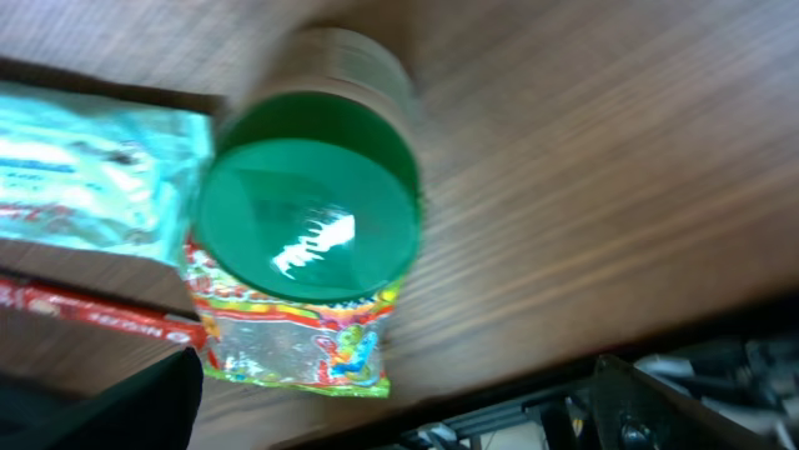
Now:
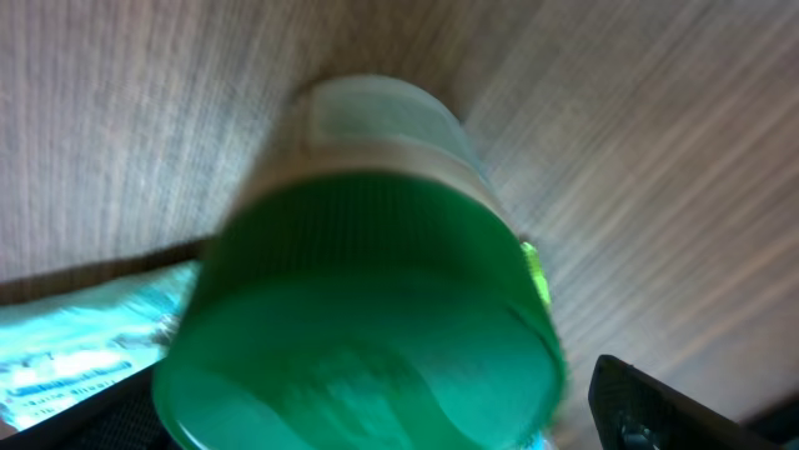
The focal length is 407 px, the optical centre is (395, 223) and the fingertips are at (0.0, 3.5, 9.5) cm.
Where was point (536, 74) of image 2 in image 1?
[473, 87]
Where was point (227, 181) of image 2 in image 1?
[226, 60]
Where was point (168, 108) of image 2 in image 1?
out of view
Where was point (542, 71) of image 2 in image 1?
[477, 87]
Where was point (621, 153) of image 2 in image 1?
[501, 163]
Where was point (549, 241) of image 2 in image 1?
[435, 204]
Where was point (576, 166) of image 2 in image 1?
[472, 160]
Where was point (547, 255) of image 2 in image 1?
[429, 214]
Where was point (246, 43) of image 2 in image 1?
out of view
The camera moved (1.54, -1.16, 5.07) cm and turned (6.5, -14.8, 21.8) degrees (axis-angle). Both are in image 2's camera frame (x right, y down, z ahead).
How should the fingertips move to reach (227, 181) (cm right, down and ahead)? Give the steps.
Match in image 1: (226, 60)
Lens distortion: small
Without the rotation = (226, 60) rotated by (-6.5, 14.8, -21.8) degrees = (307, 168)
Parallax in x = 307 - 227 = 80 px
Pixels from centre = 307 - 395 = -88 px
Depth = (focal length * move right - pixels from centre * move ahead) / parallax = (407 * 1.54 - (-88) * 5.07) / 80 = (626.78 - (-446.16)) / 80 = 1072.94 / 80 = 13.4 cm
Right of the camera = (x - centre x) * depth / focal length = (227 - 395) * 13.4 / 407 = -5.5 cm
Down from the camera = (y - centre y) * depth / focal length = (181 - 223) * 13.4 / 407 = -1.4 cm
From the fingertips = (right, down, depth) - fingertips = (-5.5, -1.4, 13.4) - (0.0, 3.5, 9.5) = (-5.5, -4.9, 3.9) cm
Between the fingers? no
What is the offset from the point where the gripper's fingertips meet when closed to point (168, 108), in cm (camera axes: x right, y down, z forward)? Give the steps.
Match in image 1: out of view, so can't triangulate
Depth ≈ 12.0 cm
Right of the camera = (x - centre x) * depth / focal length = (168 - 395) * 12.0 / 407 = -6.7 cm
Down from the camera = (y - centre y) * depth / focal length = (108 - 223) * 12.0 / 407 = -3.4 cm
From the fingertips = (right, down, depth) - fingertips = (-6.7, -3.4, 12.0) - (0.0, 3.5, 9.5) = (-6.7, -6.9, 2.5) cm
Between the fingers? no
